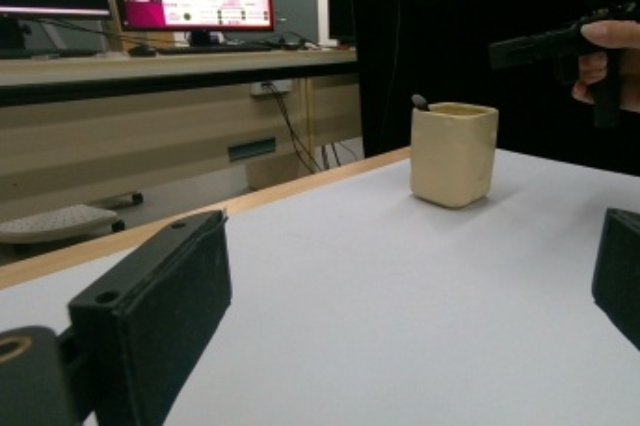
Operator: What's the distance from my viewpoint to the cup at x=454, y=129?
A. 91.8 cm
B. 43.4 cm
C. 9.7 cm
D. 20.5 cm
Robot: B
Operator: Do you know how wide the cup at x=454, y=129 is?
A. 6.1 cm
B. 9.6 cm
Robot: B
